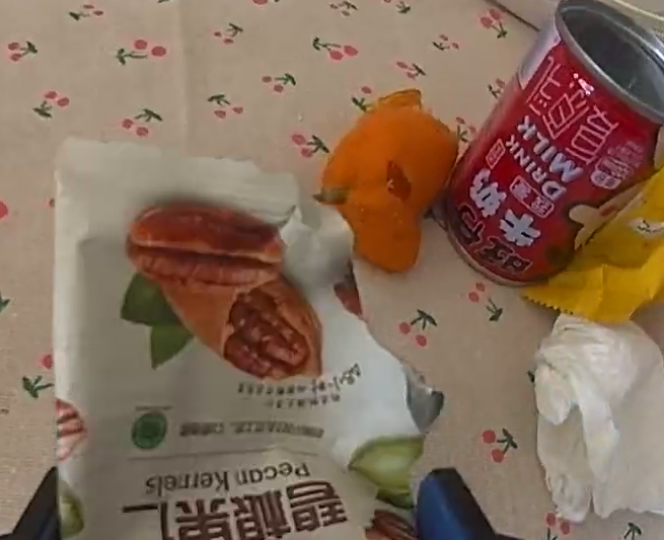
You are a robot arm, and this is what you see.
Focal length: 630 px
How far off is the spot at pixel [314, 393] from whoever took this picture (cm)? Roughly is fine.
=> Approx. 12 centimeters
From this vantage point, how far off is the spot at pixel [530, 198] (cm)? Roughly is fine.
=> Approx. 17 centimeters
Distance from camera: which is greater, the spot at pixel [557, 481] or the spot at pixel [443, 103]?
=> The spot at pixel [443, 103]
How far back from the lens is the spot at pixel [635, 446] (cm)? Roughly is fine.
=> Approx. 17 centimeters
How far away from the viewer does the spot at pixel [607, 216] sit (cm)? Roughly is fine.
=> Approx. 17 centimeters
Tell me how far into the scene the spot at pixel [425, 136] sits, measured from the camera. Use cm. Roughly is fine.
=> Approx. 19 centimeters
